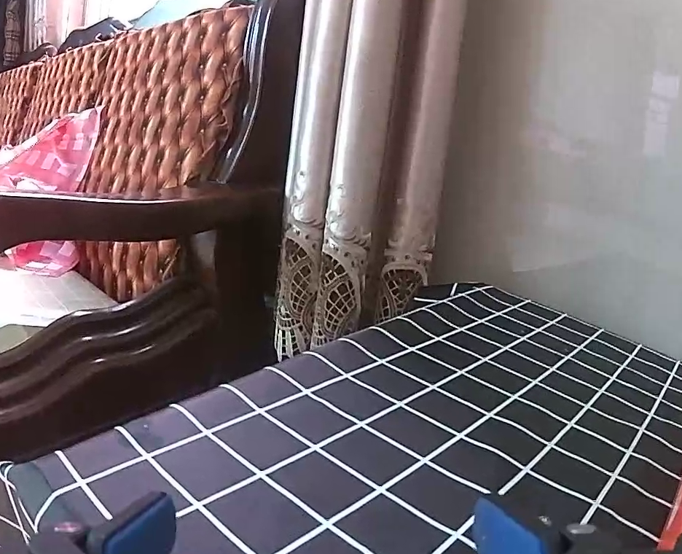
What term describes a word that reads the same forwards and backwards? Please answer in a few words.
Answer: A palindrome
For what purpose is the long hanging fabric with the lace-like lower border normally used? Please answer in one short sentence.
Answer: A curtain is normally used to cover a window or doorway for privacy and to control light.
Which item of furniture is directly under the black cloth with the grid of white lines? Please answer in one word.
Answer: Table
what is distance between the dark wooden armchair @ (50, 286) and the spot at pixel (263, 384)
Answer: 54.5 cm
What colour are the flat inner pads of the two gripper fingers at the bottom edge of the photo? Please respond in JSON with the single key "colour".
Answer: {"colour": "blue"}
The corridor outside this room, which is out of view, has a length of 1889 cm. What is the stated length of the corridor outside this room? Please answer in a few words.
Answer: 1889 cm
